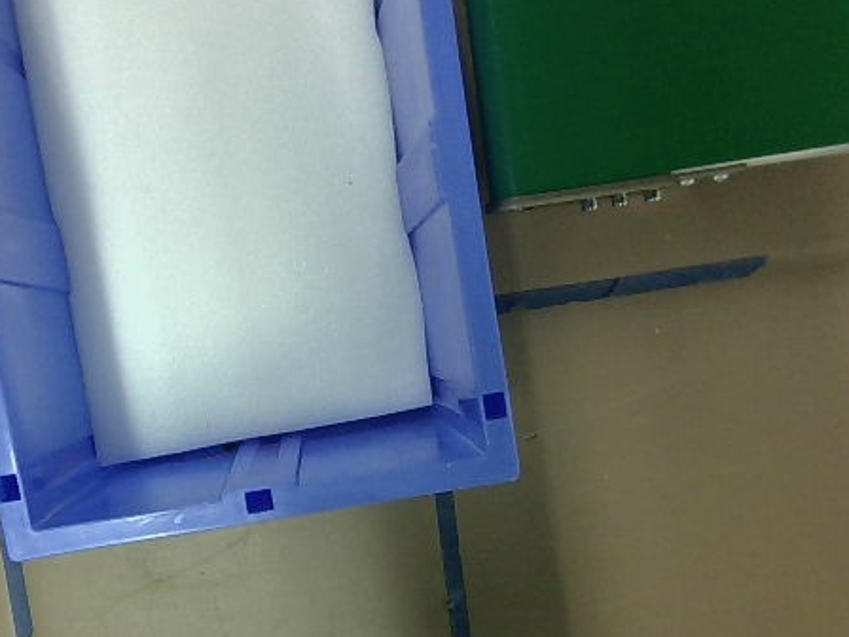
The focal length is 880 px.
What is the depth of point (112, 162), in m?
0.447
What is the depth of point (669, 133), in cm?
40.8
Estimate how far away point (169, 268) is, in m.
0.455
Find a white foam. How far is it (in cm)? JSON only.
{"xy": [209, 91], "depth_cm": 44.0}
